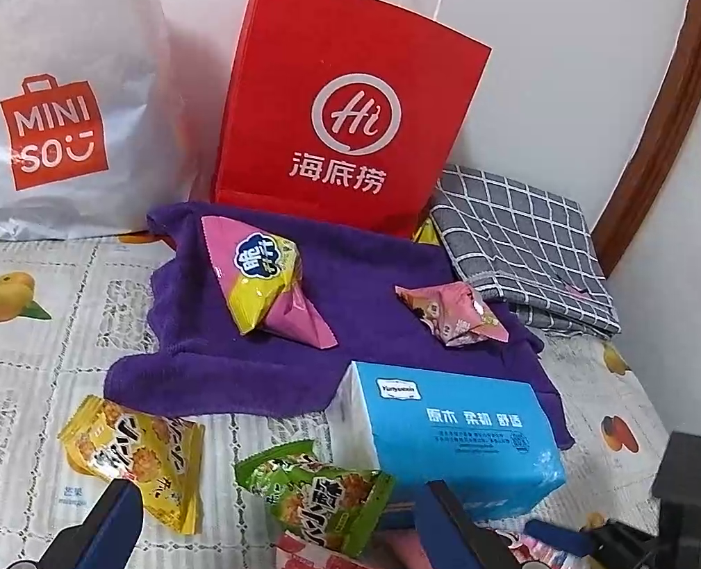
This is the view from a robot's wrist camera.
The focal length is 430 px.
Need depth of the point at (x=333, y=57) from the camera. In centimeters, please. Answer in JSON. -> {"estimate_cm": 34.4}
what depth is the point at (x=163, y=335) at
In centimeters, please. Answer in JSON. -> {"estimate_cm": 25.5}
How far is the point at (x=450, y=143) to the point at (x=33, y=263) (centimeters)? Answer in JSON. -> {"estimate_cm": 42.1}
camera distance: the point at (x=498, y=224) less than the point at (x=358, y=75)? Answer in JSON. -> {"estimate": false}
